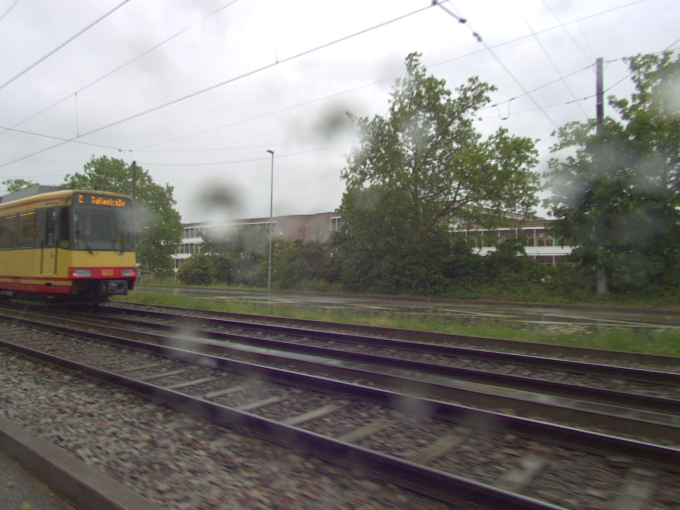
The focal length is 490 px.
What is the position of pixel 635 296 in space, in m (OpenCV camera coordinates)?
(13.74, 1.87, 23.85)

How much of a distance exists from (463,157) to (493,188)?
8.98 ft

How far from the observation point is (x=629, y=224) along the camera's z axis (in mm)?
23154

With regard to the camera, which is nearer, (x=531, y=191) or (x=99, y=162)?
(x=531, y=191)

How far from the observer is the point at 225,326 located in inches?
453

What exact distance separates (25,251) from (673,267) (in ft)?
87.4

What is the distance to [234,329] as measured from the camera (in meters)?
11.2

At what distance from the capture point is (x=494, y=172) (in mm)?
26402

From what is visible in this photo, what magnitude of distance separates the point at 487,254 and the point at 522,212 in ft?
9.26

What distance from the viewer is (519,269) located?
2826 centimetres

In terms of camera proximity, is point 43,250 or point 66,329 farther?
point 43,250

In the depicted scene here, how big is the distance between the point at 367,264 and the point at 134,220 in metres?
19.1

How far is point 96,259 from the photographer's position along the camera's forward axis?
12.2 meters

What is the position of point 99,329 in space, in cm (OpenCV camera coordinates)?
(-528, 158, 1026)

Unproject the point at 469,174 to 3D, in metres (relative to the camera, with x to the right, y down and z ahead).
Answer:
(6.56, -3.97, 25.31)

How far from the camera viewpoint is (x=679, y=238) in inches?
959

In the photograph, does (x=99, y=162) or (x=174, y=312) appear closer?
(x=174, y=312)

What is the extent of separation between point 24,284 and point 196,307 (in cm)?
526

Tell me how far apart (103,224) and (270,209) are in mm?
22150

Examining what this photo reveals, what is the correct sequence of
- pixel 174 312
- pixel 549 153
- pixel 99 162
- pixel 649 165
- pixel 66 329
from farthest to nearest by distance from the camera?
pixel 99 162
pixel 549 153
pixel 649 165
pixel 174 312
pixel 66 329

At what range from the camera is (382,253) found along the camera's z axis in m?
31.7

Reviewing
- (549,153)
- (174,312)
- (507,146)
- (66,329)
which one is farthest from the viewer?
(549,153)

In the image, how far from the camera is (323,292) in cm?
3225
